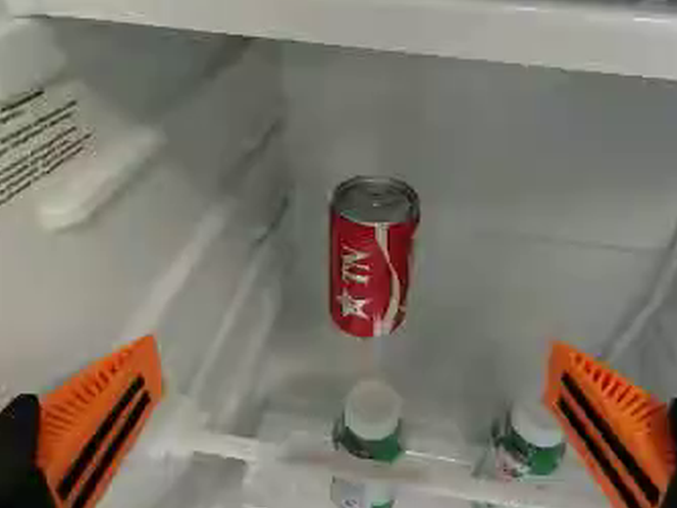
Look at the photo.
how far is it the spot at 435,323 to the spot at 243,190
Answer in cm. 27.7 cm
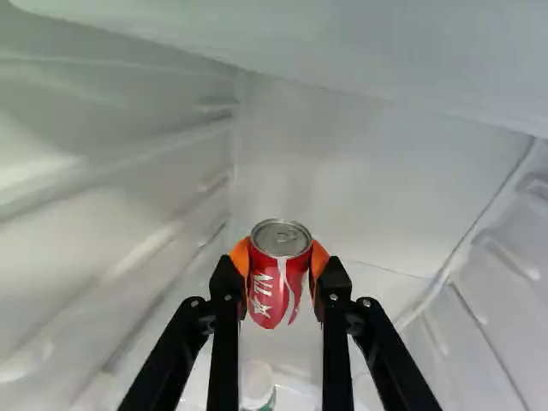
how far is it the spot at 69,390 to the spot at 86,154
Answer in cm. 15.6 cm
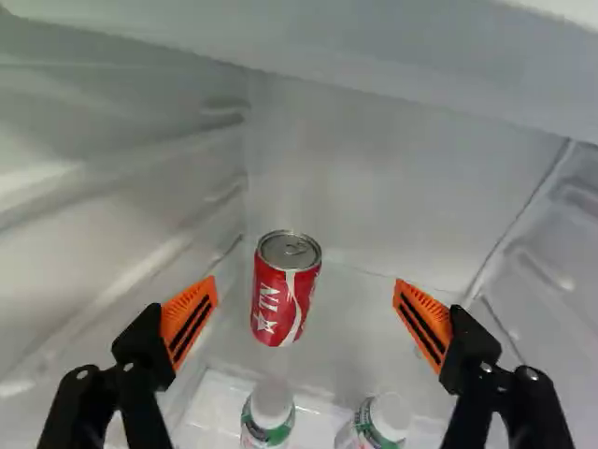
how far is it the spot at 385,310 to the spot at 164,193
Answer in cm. 37.1 cm
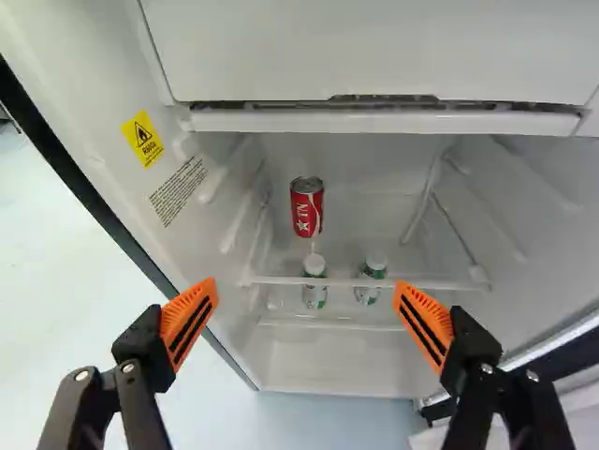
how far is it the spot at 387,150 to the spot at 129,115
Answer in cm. 44.1 cm
